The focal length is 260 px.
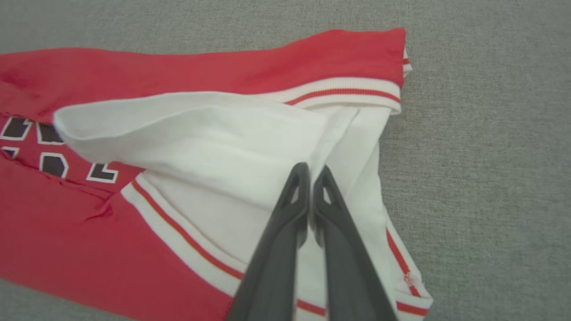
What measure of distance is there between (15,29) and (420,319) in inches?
15.98

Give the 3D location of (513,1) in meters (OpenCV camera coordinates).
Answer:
(0.180, -0.126, 0.182)

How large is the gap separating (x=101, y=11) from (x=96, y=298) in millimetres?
240

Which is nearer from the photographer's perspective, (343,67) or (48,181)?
(343,67)

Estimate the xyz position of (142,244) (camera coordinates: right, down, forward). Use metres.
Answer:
(-0.077, 0.045, 0.146)

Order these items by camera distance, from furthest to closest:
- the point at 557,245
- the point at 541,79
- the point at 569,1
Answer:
the point at 569,1, the point at 541,79, the point at 557,245

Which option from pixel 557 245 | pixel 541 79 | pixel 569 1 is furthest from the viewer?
pixel 569 1

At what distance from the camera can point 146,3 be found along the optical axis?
0.23 m

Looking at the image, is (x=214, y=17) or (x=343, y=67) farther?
(x=214, y=17)

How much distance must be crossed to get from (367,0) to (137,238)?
23.0 centimetres

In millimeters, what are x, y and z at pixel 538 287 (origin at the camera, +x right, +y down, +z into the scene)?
(124, 63, 118)

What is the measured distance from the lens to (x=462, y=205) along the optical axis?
0.13 metres

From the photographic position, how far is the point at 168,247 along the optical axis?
0.467 feet

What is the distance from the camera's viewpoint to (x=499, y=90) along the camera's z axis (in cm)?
15.4

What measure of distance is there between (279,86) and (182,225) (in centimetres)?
9.6

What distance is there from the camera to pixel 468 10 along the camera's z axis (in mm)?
183

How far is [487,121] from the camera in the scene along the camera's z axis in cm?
14.7

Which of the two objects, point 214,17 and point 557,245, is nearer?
point 557,245

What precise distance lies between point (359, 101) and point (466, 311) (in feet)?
0.38

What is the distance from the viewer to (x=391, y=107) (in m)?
0.13

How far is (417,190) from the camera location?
0.461 ft

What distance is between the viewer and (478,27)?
0.17 metres

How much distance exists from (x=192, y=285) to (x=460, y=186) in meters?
0.15
